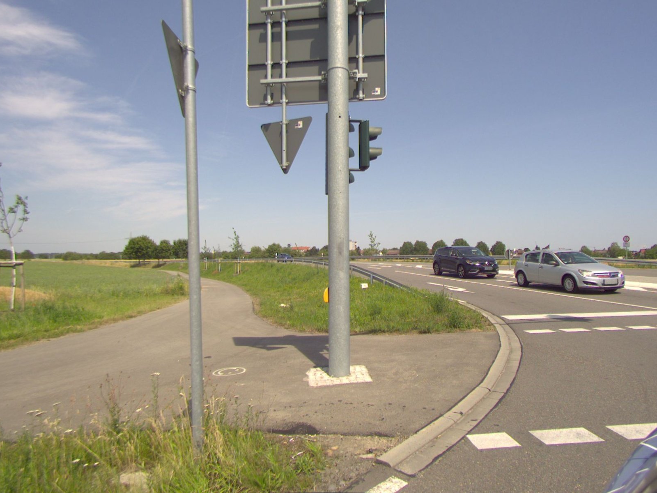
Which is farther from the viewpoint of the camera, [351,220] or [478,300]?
[478,300]

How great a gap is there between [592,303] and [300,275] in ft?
68.5

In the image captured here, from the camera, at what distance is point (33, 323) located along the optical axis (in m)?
10.1

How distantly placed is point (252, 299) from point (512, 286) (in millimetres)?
11015

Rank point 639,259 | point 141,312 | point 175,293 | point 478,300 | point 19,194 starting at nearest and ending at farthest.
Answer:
1. point 478,300
2. point 141,312
3. point 19,194
4. point 175,293
5. point 639,259

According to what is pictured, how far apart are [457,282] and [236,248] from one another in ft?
135

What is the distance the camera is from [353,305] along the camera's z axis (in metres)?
12.4

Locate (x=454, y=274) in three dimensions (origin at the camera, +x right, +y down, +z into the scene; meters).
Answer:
(7.39, 1.55, 23.90)

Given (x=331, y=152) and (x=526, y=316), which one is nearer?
(x=331, y=152)

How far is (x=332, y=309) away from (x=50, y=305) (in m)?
8.12

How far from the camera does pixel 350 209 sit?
522cm

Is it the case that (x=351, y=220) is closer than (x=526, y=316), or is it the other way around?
(x=351, y=220)

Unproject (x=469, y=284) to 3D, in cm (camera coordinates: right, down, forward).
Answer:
(603, 157, 1746)

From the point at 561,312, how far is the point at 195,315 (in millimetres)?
9615

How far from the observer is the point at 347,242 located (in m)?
5.14

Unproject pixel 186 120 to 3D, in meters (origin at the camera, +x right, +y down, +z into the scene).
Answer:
(-0.98, -0.83, 2.80)

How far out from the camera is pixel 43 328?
9.67 m

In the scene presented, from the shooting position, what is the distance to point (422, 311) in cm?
1004

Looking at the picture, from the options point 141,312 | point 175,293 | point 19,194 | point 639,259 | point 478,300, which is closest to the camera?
point 478,300

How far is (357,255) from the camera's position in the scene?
58.0 meters

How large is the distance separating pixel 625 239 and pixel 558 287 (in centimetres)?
2961

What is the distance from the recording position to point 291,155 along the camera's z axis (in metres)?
5.69

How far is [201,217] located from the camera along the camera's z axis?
2.80 meters
